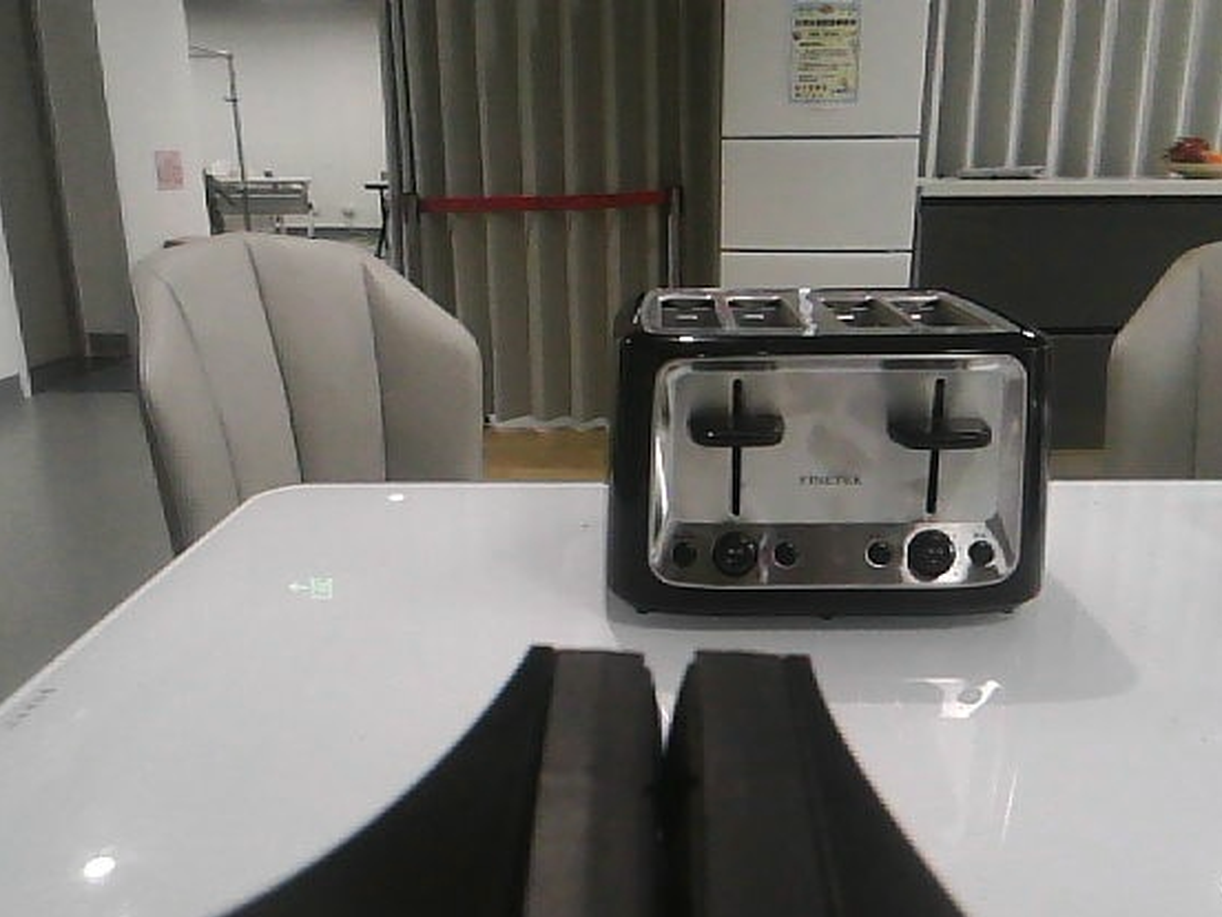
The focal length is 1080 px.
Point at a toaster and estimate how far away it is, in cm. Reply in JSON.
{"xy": [829, 452], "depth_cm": 62.8}
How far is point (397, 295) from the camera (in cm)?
163.7
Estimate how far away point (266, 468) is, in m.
1.558
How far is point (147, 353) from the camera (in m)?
1.406
